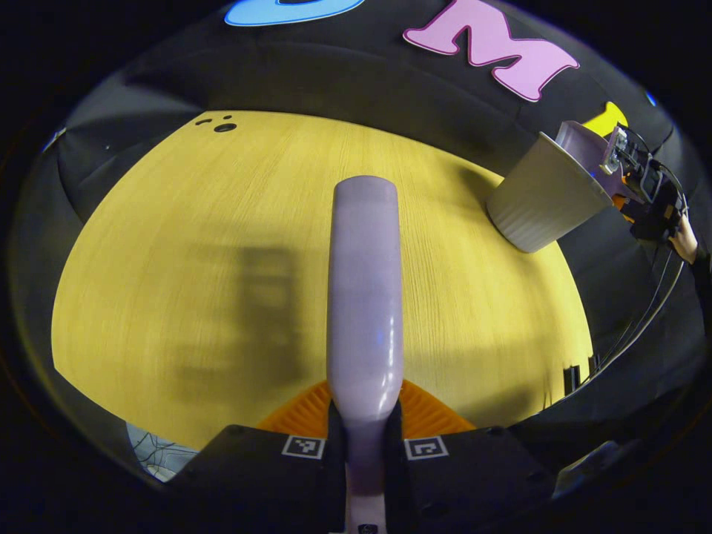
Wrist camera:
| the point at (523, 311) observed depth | 36.1 cm |
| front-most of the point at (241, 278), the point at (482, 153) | the point at (241, 278) |
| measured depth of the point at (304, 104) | 45.1 cm |
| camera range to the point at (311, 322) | 24.7 cm |
